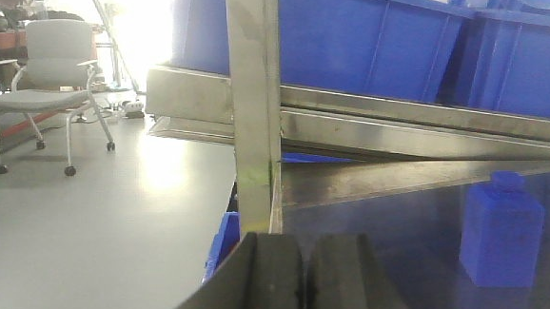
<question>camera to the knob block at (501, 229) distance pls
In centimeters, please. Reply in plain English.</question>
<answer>The z-distance from the camera to the knob block at (501, 229) is 35.8 cm.</answer>
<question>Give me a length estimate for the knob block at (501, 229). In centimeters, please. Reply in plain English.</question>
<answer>Along its longest axis, the knob block at (501, 229) measures 9.1 cm.</answer>
